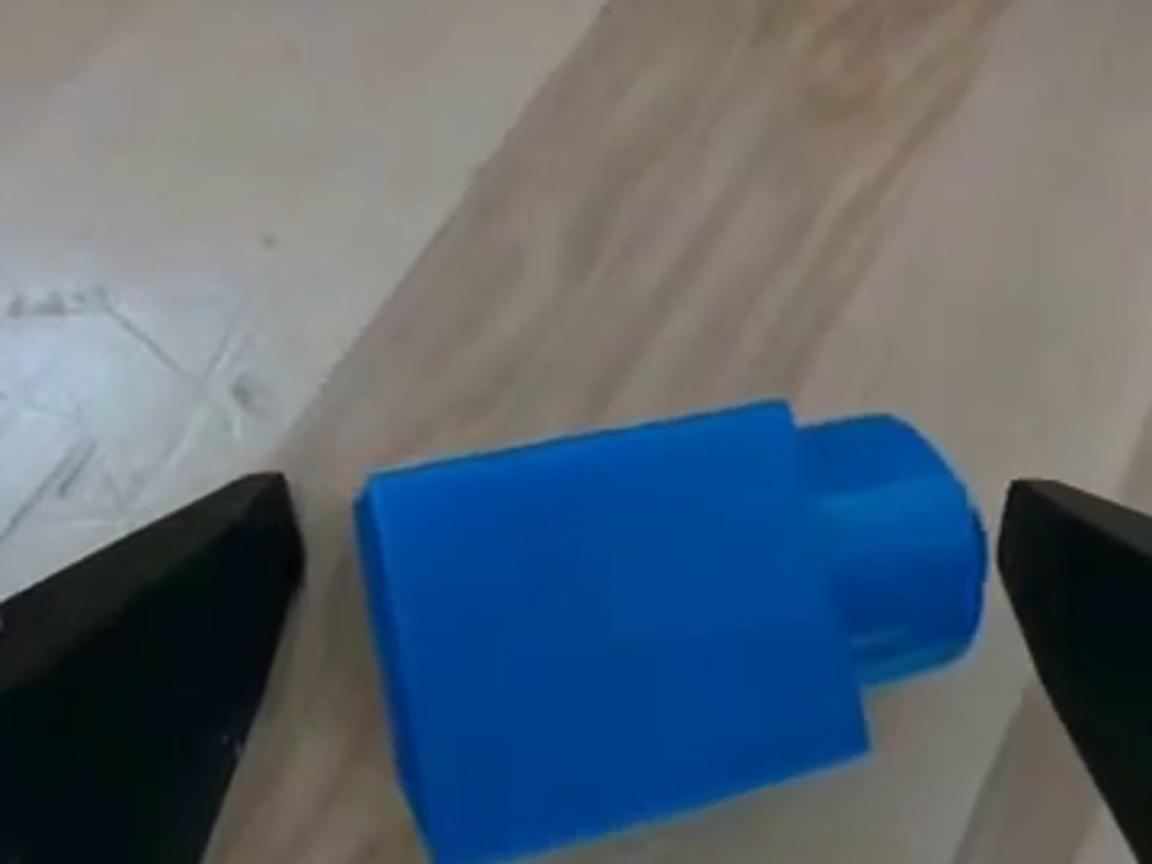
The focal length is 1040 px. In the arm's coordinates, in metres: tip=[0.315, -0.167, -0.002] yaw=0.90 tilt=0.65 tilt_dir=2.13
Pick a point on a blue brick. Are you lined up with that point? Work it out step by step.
Blue brick: at (638, 609)
Going straight down, the gripper lands at: (659, 530)
Gap right in the image ≈ -0.008 m
Gap up in the image ≈ -0.008 m
Image right, in the arm's axes = (cos(yaw), sin(yaw)) = (cos(0.90), sin(0.90)) = (0.622, 0.783)
Image up, in the arm's axes = (-sin(yaw), cos(yaw)) = (-0.783, 0.622)
Move = gap right × image right + gap up × image up = -0.008 × (0.622, 0.783) + (-0.008) × (-0.783, 0.622) = (0.001, -0.011) m
Goal = tip + move = (0.315, -0.167) + (0.001, -0.011) = (0.316, -0.178) m
Length of the move = √(0.001² + (-0.011)²) = 0.011 m
Lined up (within 0.02 m)? 0.011 < 0.02, so yes
